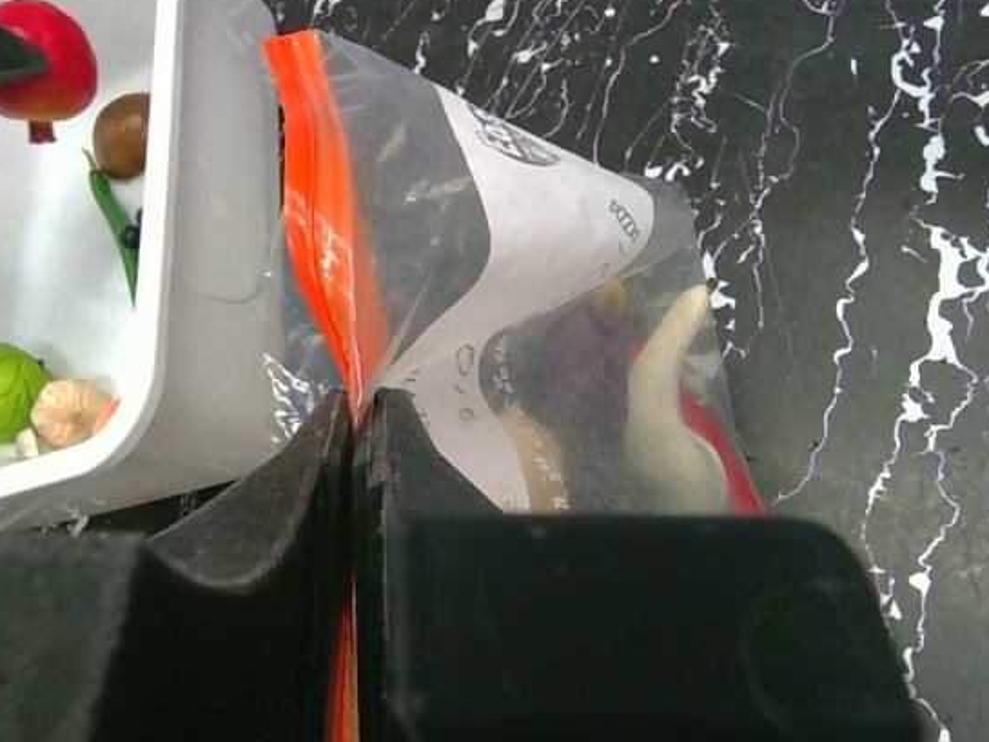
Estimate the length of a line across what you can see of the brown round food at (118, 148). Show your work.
Physical size: about 6.7 cm
Edge pixels: (116, 178), (123, 95)
Apparent size = sqrt((123 - 116)^2 + (178 - 95)^2) = 83 px
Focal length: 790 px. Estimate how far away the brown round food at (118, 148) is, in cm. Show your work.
Depth = focal length * physical size / apparent size = 790 * 6.7 / 83 = 63.8 cm
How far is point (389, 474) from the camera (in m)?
0.099
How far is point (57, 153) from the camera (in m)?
0.699
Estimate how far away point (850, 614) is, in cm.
3.1
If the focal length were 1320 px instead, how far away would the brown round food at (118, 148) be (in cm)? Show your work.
Depth = focal length * physical size / apparent size = 1320 * 6.7 / 83 = 106.6 cm
